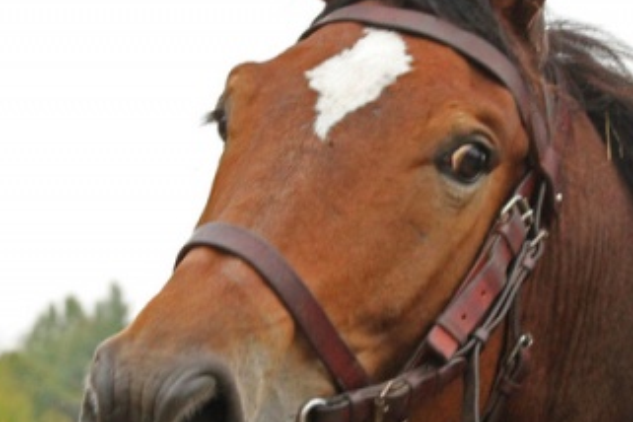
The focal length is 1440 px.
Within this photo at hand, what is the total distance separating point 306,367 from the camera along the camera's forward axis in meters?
3.72

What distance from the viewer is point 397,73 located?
4.05m

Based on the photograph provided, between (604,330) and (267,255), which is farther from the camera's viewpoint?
(604,330)

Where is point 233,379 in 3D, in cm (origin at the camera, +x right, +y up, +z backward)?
(-20, -40, -345)

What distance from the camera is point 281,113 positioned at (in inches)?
157

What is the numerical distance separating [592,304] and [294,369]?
1127 millimetres

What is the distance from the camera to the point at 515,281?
4054mm

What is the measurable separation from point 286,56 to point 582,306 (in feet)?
3.83

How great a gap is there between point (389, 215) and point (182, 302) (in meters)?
0.61

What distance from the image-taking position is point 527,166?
4.19 metres

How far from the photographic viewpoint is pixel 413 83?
4038mm

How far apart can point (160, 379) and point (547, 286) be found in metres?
1.40

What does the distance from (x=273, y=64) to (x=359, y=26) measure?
29cm

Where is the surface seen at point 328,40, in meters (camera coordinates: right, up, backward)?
(0.04, 0.50, -4.24)

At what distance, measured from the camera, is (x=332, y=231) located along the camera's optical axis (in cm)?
377

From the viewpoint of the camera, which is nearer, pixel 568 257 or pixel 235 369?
pixel 235 369

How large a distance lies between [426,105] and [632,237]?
0.91 meters

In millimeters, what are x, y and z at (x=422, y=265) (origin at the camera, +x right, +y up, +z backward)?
(286, -146, -3868)

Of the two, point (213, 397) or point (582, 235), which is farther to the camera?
point (582, 235)

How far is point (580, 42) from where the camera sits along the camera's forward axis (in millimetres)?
4793

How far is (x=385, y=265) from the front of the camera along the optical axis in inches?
150
